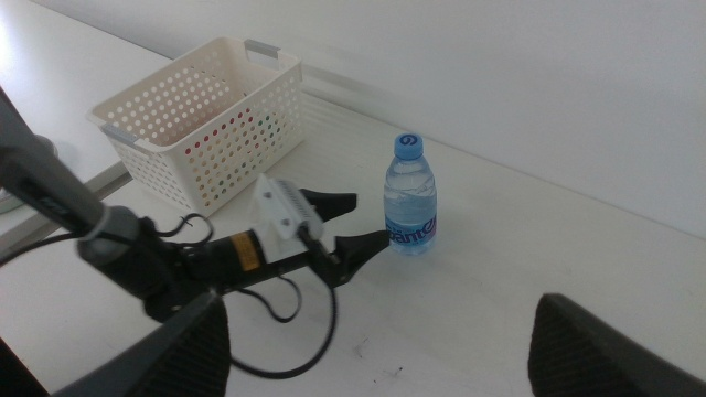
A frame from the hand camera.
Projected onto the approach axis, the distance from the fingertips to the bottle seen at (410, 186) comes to 17 inches.
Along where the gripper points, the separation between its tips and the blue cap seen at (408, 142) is 16 inches.
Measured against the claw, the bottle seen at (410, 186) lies right.
